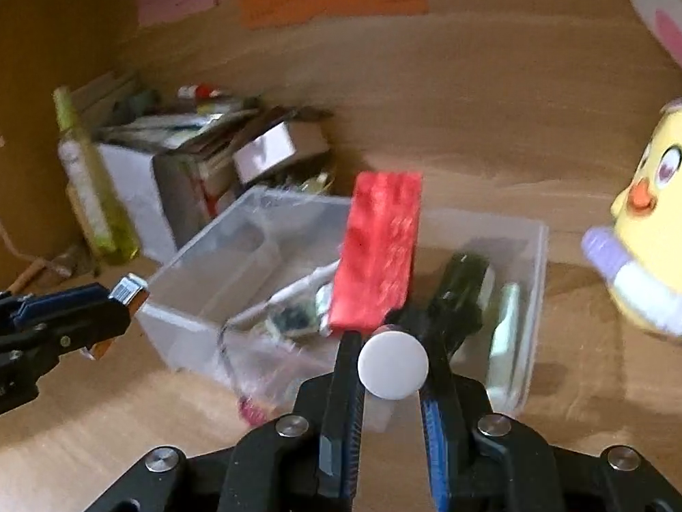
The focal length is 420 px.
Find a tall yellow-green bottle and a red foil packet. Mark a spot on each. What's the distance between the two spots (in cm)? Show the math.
Tall yellow-green bottle: at (107, 227), depth ≈ 40.1 cm
Red foil packet: at (373, 276), depth ≈ 29.8 cm
Gap in the image plane ≈ 30.7 cm
Depth gap = 40.1 - 29.8 = 10.3 cm
Total distance = √(gap in the image plane² + depth gap²) = √(30.7² + 10.3²) = 32.4 cm
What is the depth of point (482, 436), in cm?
7.6
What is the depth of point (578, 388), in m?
0.253
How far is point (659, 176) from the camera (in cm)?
23.5
